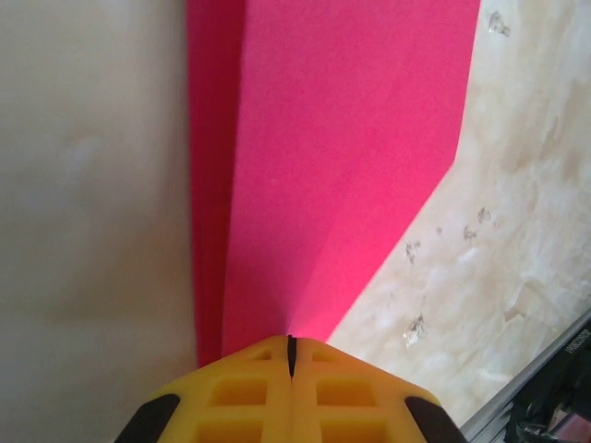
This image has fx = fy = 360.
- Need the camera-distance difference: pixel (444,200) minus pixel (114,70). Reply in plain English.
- Roughly 70 mm farther from the camera.
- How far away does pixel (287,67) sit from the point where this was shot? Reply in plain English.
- Pixel (287,67) sits about 70 mm away.
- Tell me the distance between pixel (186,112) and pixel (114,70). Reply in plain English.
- Close to 14 mm.
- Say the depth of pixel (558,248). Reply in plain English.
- Its depth is about 221 mm.
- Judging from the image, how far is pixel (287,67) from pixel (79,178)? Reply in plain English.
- roughly 43 mm
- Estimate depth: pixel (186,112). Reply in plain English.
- Close to 70 mm.
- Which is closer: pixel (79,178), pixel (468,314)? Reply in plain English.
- Pixel (79,178).
